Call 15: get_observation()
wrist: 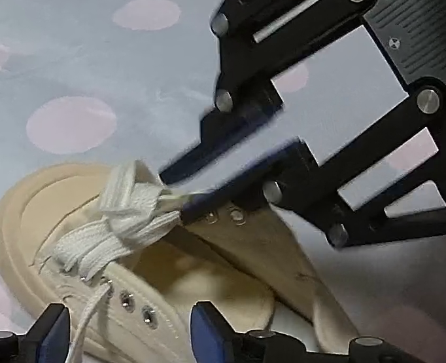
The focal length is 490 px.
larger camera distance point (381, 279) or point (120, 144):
point (120, 144)
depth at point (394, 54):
13.6 centimetres
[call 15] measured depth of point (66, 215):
25.3 centimetres
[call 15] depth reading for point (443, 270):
32.5 centimetres
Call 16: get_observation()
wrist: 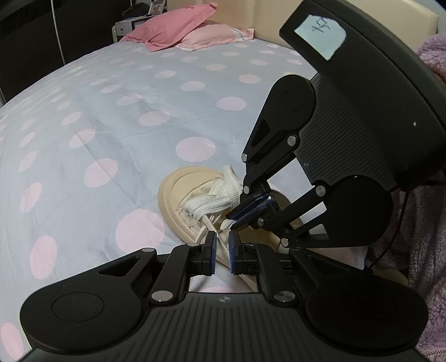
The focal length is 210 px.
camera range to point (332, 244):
11.7 centimetres
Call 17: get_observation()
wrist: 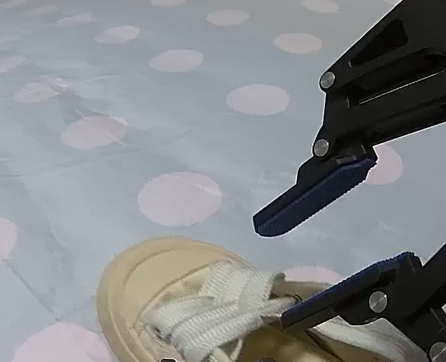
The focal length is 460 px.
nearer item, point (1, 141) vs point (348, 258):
point (348, 258)
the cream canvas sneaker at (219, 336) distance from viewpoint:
20.4 centimetres
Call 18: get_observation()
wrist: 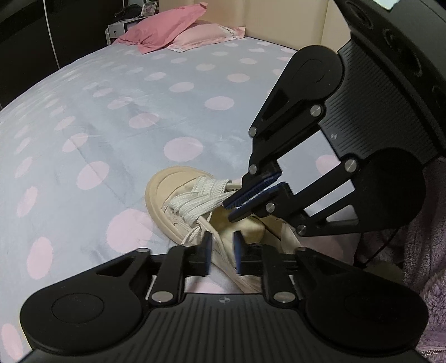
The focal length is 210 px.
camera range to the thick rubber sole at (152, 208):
25.2 centimetres
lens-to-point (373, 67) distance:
7.9 centimetres
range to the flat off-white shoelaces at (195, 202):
21.2 centimetres
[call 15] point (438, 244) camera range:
33.9 centimetres
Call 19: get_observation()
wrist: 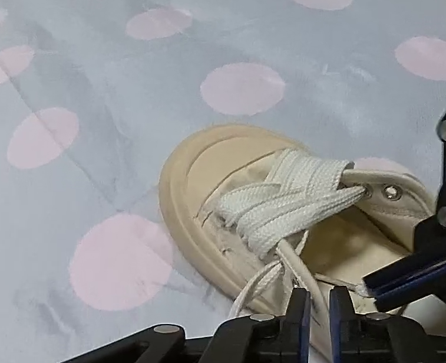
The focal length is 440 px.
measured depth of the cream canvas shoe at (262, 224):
19.9 centimetres
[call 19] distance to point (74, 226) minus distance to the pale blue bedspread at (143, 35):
-13.8 centimetres
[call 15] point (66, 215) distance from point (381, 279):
20.8 centimetres
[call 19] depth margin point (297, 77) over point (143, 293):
10.7 centimetres
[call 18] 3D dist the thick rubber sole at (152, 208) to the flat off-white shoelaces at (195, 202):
7.4 centimetres
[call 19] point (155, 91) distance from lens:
38.9 centimetres
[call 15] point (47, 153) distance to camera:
35.6 centimetres
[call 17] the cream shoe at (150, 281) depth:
26.7 centimetres
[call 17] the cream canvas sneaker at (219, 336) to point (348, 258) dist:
17.8 centimetres
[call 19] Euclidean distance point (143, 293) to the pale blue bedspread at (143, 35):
28.5 centimetres
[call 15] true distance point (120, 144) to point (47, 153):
5.7 centimetres
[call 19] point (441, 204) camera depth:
12.9 centimetres
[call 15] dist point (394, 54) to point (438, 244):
24.5 centimetres
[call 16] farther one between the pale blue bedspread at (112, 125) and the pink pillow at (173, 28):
the pink pillow
